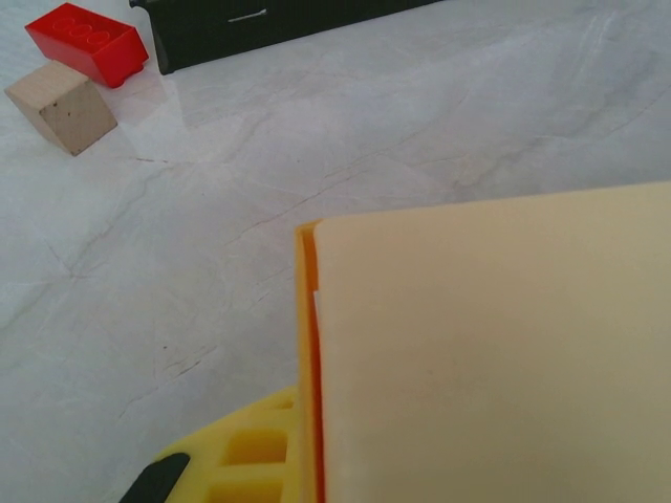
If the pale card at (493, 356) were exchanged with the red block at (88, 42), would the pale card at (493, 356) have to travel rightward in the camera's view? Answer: no
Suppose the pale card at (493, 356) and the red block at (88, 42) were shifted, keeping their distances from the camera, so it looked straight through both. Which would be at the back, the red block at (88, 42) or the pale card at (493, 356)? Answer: the red block
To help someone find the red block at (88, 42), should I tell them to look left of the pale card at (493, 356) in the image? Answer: yes
